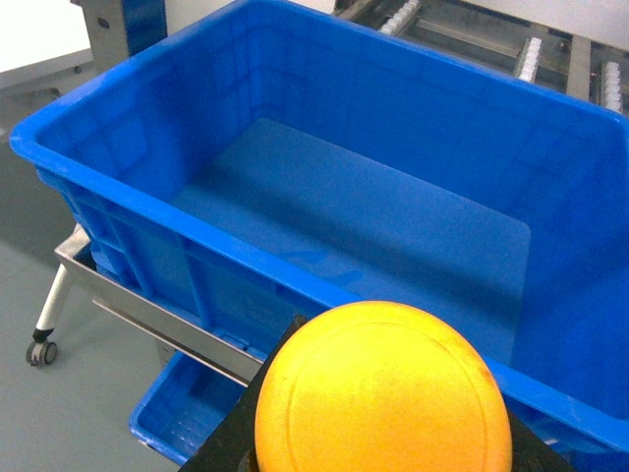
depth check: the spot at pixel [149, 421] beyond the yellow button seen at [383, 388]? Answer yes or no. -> Yes.
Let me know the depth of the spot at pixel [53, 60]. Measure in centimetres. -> Approx. 72.1cm.
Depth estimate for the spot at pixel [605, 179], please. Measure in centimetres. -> Approx. 34.9cm.
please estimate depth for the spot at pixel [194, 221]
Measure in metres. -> Approx. 0.232m.
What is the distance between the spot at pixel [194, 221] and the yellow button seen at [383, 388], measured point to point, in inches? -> Approx. 7.6in.
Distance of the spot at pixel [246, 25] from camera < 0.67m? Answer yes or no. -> Yes.
